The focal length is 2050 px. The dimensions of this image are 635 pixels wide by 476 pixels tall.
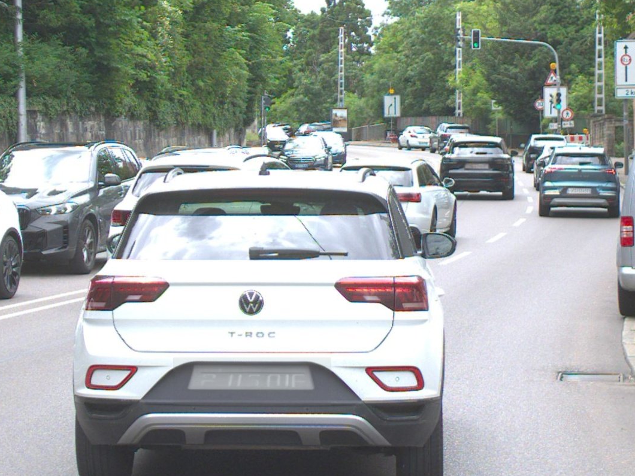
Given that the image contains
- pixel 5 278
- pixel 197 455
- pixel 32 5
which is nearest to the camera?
pixel 197 455

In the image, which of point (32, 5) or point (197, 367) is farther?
point (32, 5)

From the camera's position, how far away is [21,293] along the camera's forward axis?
22.6 metres

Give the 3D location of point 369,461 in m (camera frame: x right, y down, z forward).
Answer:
(0.22, 0.95, 8.78)

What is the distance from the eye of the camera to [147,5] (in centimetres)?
5222

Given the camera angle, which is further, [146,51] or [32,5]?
[146,51]

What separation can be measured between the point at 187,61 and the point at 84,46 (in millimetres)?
12324

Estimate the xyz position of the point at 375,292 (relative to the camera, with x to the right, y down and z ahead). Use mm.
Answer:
(249, 232, 8852)

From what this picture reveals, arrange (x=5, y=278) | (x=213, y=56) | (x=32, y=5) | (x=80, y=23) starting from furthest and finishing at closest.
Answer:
(x=213, y=56) > (x=80, y=23) > (x=32, y=5) > (x=5, y=278)

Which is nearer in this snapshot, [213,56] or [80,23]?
[80,23]

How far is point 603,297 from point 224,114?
154ft

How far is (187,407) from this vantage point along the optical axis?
8.76 meters

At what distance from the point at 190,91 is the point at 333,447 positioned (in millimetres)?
54577

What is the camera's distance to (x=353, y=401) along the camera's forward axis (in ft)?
28.5

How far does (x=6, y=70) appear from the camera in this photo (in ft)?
140

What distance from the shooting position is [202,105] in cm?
6523

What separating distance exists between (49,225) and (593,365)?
1101 centimetres

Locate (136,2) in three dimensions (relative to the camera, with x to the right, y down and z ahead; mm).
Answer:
(-4425, -5761, 50238)

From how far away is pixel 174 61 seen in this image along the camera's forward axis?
57.2 metres

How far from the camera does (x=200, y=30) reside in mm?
65404

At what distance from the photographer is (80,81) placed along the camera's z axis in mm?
47820

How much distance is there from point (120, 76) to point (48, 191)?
24353 mm

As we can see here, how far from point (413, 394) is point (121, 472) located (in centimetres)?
142
